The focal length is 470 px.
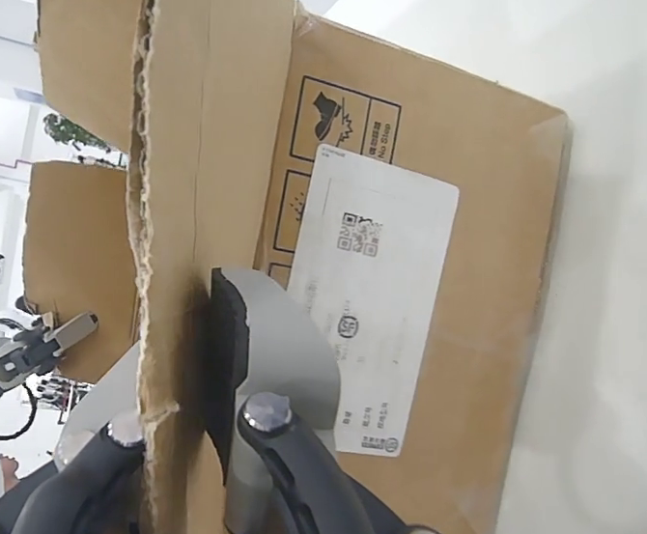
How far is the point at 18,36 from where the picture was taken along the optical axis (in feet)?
16.112

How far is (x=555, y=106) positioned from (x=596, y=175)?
0.126 ft

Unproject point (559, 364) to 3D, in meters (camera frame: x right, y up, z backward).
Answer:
(0.112, -0.048, -0.250)

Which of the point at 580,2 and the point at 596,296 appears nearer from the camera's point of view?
the point at 596,296

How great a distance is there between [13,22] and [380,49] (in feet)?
21.526

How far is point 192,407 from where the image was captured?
4.10 inches

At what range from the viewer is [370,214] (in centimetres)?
21.1

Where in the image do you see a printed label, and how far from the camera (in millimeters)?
[377, 295], 215 millimeters

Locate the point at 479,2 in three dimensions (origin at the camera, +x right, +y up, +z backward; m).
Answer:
(0.102, 0.178, -0.351)

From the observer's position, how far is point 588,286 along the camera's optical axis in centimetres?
24.6

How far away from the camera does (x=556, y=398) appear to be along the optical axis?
246mm

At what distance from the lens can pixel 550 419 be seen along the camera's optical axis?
24.6cm

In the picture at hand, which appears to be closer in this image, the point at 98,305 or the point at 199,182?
the point at 199,182

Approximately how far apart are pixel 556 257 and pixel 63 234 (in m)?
0.373

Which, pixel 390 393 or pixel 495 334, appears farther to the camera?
pixel 495 334

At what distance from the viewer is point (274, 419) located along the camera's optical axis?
82 mm

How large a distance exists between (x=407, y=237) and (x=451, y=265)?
0.085ft

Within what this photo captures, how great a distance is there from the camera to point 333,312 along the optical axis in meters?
0.206
